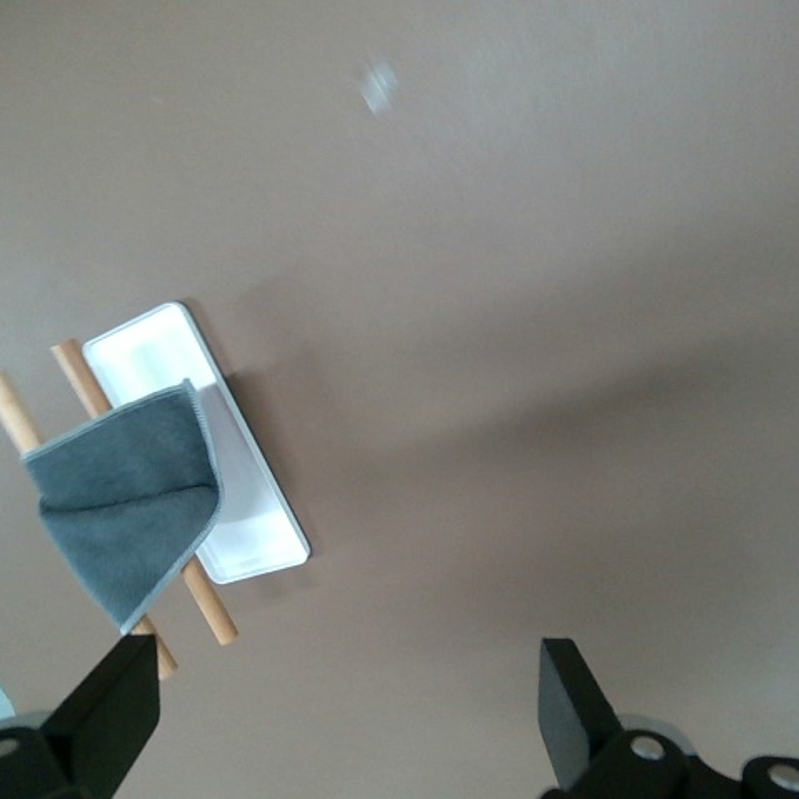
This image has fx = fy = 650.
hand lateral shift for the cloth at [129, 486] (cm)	left by 16.9
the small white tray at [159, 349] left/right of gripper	left
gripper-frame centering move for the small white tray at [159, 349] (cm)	left by 17.8; up by 7.6
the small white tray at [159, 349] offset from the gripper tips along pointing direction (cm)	36.2
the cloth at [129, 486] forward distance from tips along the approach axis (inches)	10.8
